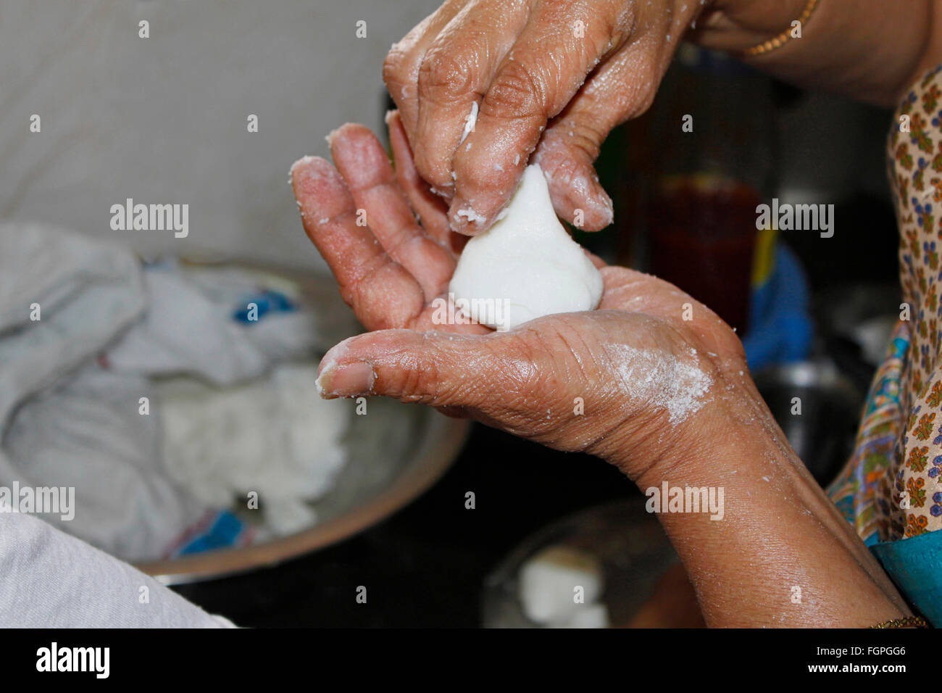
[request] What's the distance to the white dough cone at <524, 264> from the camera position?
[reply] approximately 47.4 cm
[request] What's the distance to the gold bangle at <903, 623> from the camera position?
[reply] approximately 40.3 cm
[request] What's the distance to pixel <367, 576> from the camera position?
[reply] approximately 56.3 cm
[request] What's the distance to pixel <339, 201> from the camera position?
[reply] approximately 47.4 cm
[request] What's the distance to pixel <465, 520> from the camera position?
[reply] approximately 60.8 cm
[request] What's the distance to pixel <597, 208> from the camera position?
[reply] approximately 45.8 cm
